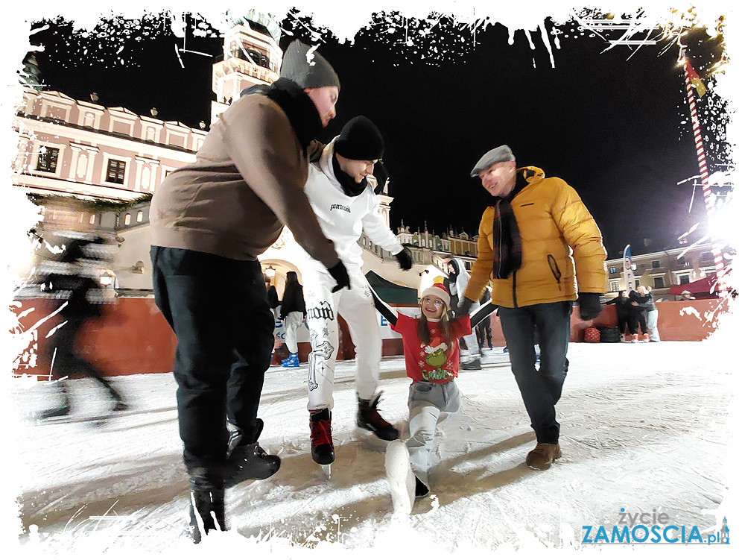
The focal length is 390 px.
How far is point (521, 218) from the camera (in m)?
2.09
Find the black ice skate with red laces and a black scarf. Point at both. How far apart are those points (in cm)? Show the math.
Black ice skate with red laces: at (322, 438), depth ≈ 176.7 cm
Black scarf: at (507, 232), depth ≈ 211.2 cm
Difference in the image plane ≈ 138.3 cm
Depth difference = 211.2 - 176.7 = 34.5 cm
Straight-line distance = √(difference in the image plane² + depth difference²) = √(138.3² + 34.5²) = 142.5 cm
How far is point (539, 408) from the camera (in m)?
1.95
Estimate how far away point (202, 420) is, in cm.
127.9
